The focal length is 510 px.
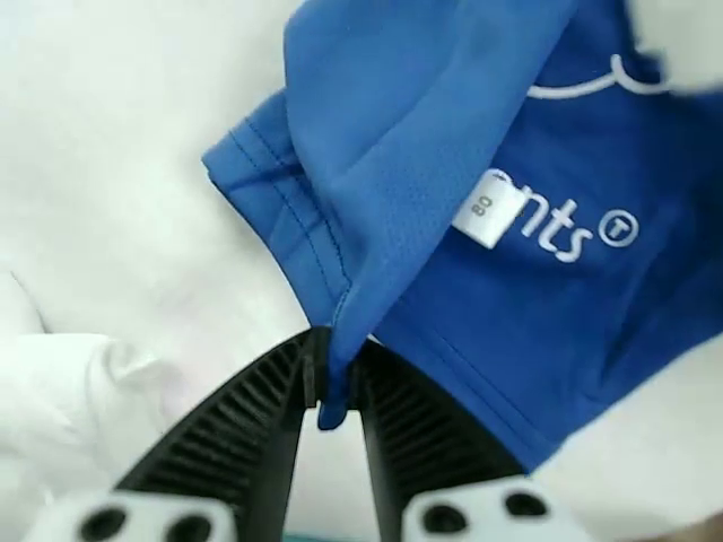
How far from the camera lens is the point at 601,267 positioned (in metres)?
0.19

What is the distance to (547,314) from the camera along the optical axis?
0.20 metres

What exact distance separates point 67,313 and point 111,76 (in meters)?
0.11

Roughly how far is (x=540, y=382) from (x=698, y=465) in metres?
0.08

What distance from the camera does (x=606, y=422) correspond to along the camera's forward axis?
8.28 inches

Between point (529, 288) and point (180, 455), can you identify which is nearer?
point (180, 455)

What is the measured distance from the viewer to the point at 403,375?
0.369ft

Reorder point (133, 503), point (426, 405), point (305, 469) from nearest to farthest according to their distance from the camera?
point (133, 503), point (426, 405), point (305, 469)

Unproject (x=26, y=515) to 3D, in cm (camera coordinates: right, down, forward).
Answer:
(-14.2, 10.4, 21.6)

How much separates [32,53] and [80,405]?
0.457 feet

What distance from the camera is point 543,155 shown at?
0.604ft

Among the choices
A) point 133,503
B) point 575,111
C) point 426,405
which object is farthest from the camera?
point 575,111

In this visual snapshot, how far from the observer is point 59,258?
0.737 feet

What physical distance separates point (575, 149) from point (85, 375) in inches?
7.66

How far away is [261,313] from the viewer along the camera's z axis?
0.716ft

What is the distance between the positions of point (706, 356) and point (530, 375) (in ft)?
0.22

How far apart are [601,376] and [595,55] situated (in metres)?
0.12

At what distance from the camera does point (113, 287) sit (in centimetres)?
22.5

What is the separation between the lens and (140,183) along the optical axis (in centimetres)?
21.0

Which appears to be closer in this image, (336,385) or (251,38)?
(336,385)

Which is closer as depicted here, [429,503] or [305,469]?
[429,503]

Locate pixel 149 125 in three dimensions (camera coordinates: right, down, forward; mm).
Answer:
(-83, -57, 203)

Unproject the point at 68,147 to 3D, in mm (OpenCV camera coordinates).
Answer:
(-120, -51, 210)
